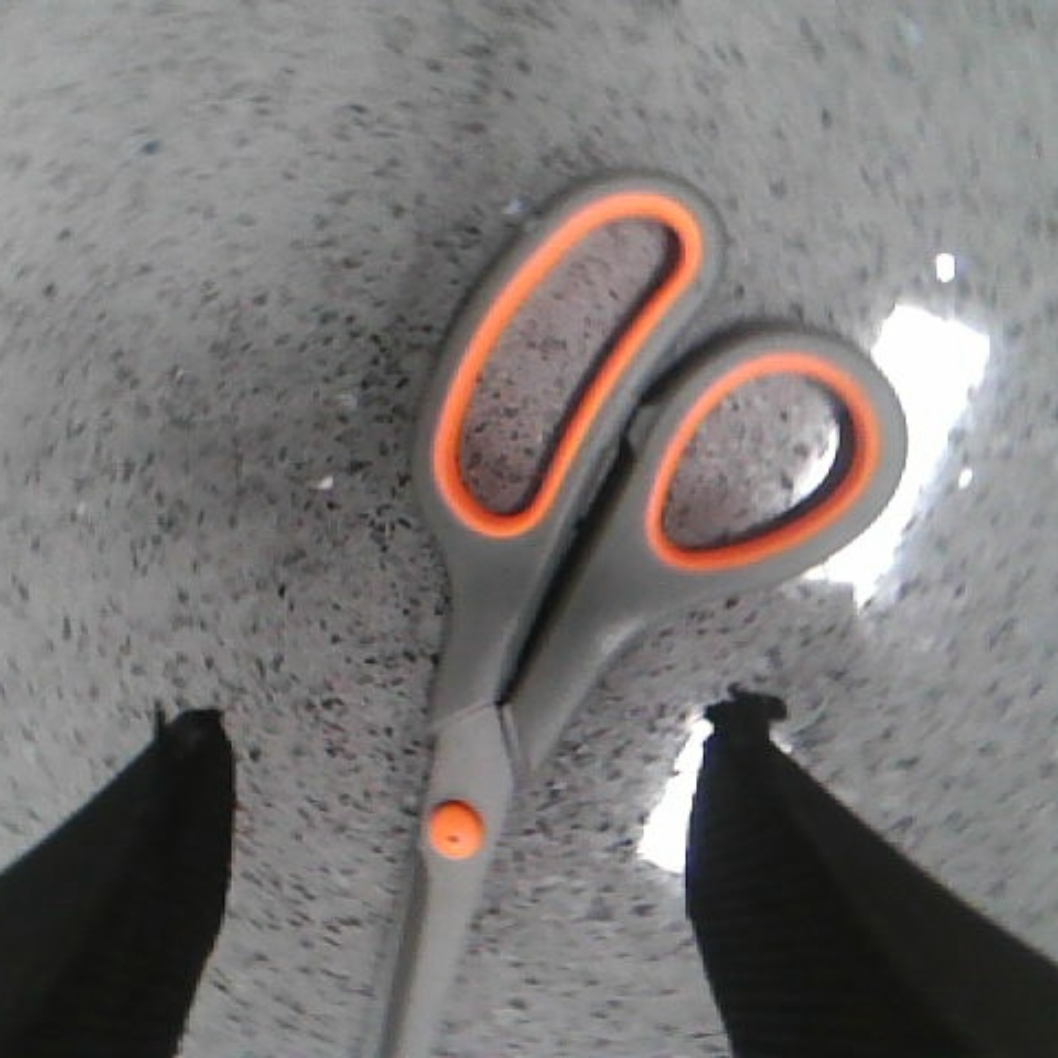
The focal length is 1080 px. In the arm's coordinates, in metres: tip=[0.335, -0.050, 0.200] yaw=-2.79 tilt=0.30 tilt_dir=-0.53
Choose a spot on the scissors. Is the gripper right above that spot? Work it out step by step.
Scissors: at (565, 574)
Spot straight below the gripper: (537, 618)
Offset right in the image ≈ 0.004 m
Offset up in the image ≈ 0.008 m
Image right, in the arm's axes = (cos(yaw), sin(yaw)) = (cos(-2.79), sin(-2.79)) = (-0.939, -0.344)
Image up, in the arm's axes = (-sin(yaw), cos(yaw)) = (0.344, -0.939)
Move = offset right × image right + offset up × image up = 0.004 × (-0.939, -0.344) + 0.008 × (0.344, -0.939) = (-0.001, -0.009) m
Target = tip + move = (0.335, -0.050) + (-0.001, -0.009) = (0.334, -0.059) m
Distance to move = √((-0.001)² + (-0.009)²) = 0.009 m
Lined up (within 0.02 m)? 0.009 < 0.02, so yes
